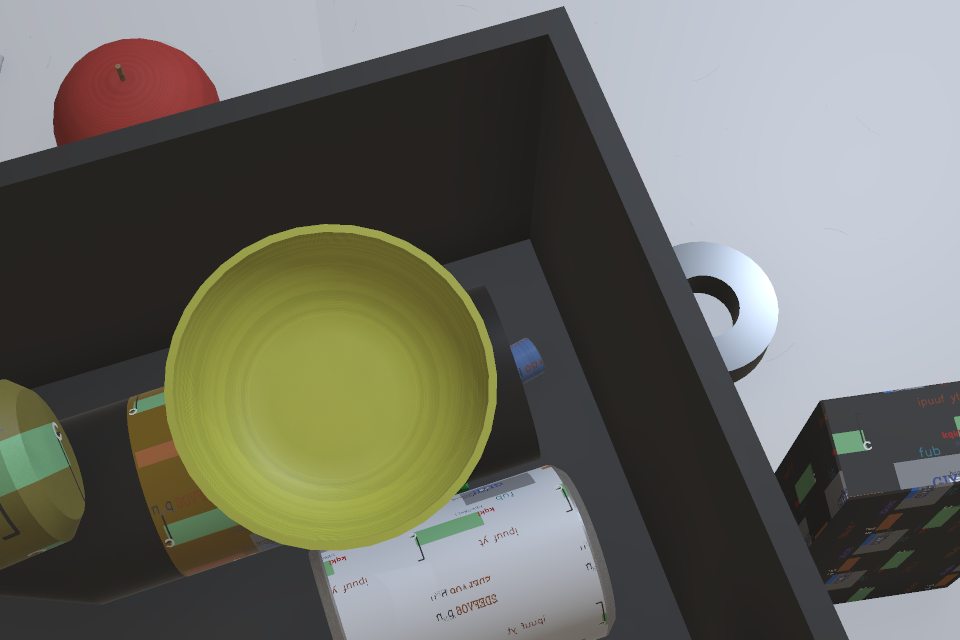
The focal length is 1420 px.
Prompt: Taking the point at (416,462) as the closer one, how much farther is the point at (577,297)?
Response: ~9.8 cm.

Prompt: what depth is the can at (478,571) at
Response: ~55.1 cm.

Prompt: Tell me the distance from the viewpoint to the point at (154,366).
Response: ~66.5 cm.

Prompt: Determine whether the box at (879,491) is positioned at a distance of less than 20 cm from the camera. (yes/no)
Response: No.

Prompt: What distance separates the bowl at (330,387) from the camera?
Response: ~54.1 cm.

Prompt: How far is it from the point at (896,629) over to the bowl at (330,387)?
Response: ~27.4 cm.

